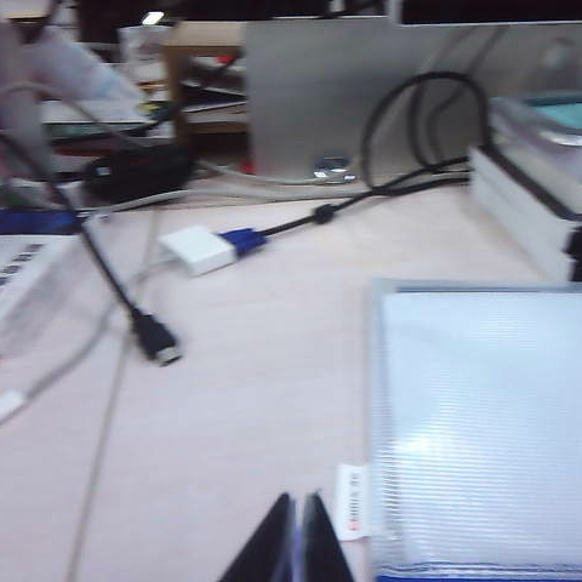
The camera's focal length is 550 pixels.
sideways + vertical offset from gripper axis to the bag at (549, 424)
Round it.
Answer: Right by 5 in and down by 5 in.
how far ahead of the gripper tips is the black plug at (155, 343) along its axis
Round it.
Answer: About 9 in.
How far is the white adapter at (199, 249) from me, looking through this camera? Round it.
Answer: About 18 in.
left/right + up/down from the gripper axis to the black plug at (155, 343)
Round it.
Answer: Left by 5 in and down by 5 in.
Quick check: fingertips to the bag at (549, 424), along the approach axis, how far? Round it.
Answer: About 7 in.
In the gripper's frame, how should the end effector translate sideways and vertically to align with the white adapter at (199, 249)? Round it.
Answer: Left by 5 in and down by 4 in.
